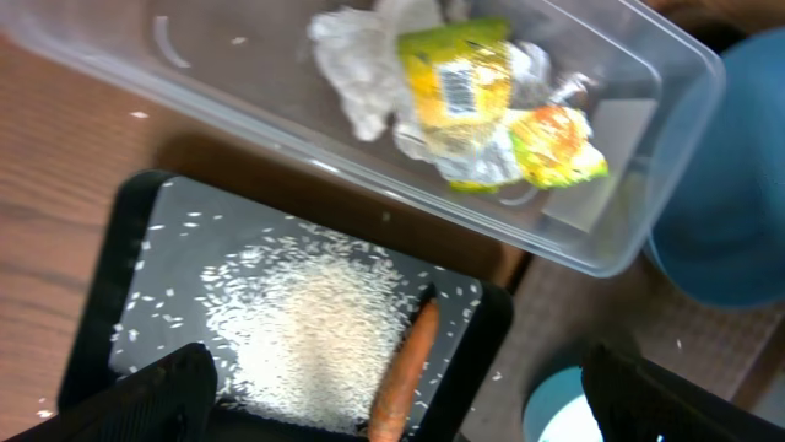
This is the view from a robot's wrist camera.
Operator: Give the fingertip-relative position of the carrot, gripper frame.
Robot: Right by 0.5 cm, then down by 17.3 cm, then forward by 15.3 cm
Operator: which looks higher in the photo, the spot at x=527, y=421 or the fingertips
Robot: The fingertips
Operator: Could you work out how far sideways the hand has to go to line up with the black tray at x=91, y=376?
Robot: Left by 20.7 cm
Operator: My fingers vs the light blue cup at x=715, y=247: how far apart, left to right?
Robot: Right by 28.0 cm
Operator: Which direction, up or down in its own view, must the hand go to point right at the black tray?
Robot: Down
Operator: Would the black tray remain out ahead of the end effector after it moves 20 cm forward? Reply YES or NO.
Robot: NO
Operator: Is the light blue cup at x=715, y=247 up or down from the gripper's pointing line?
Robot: Down
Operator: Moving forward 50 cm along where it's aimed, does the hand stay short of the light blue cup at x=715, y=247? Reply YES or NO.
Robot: NO
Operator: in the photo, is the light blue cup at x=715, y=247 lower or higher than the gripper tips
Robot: Higher
